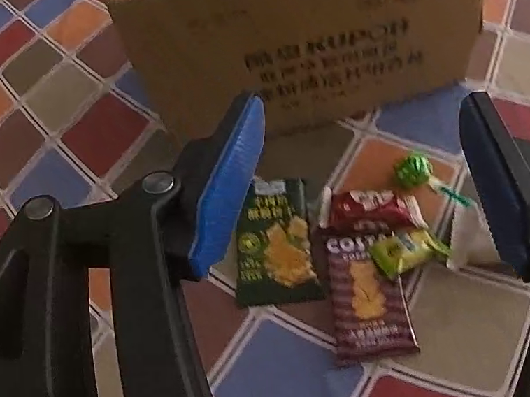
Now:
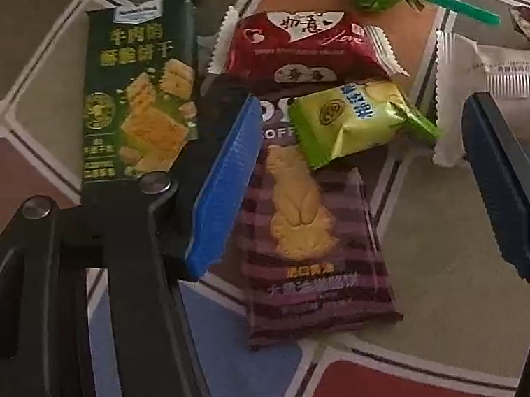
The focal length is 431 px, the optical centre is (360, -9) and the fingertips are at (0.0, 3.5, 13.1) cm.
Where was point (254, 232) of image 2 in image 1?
[343, 305]
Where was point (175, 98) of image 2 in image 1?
[298, 237]
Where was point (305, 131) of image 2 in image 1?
[380, 259]
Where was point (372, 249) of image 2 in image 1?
[405, 314]
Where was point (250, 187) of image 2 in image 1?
[342, 283]
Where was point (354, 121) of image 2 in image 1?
[407, 253]
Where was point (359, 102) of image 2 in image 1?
[407, 243]
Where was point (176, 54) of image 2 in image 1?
[296, 213]
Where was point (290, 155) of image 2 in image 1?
[363, 267]
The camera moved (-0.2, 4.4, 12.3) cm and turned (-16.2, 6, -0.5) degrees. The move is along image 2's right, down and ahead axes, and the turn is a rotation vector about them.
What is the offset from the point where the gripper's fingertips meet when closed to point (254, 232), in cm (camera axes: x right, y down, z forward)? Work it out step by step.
Same point in image 1: (343, 305)
Lens distortion: too large to triangulate
Depth by eye ≈ 11.1 cm
Right of the camera ≈ -3.2 cm
Down from the camera ≈ 7.2 cm
Offset = (right, down, depth) − fingertips = (-3.2, 7.2, 11.1) − (0.0, 3.5, 13.1) = (-3.2, 3.7, -2.0) cm
Between the fingers? no
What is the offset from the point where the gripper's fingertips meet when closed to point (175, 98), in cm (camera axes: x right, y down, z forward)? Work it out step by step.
Same point in image 1: (298, 237)
Lens distortion: large, but it has little effect on this depth
With the camera's turn undone = (298, 237) rotated by (16.2, -6, 0.5) degrees = (259, 97)
Shift in x = 259 − 175 = 84 px
Pixels from centre = 259 − 360 = -101 px
Depth = (focal length × move right − pixels from centre × move ahead) / shift = (431 × (-0.2) − (-101) × 12.3) / 84 = (-86.2 − (-1242.3)) / 84 = 1156.1 / 84 = 13.8 cm
Right of the camera ≈ -6.4 cm
Down from the camera ≈ 3.7 cm
Offset = (right, down, depth) − fingertips = (-6.4, 3.7, 13.8) − (0.0, 3.5, 13.1) = (-6.4, 0.2, 0.7) cm
Between the fingers? no
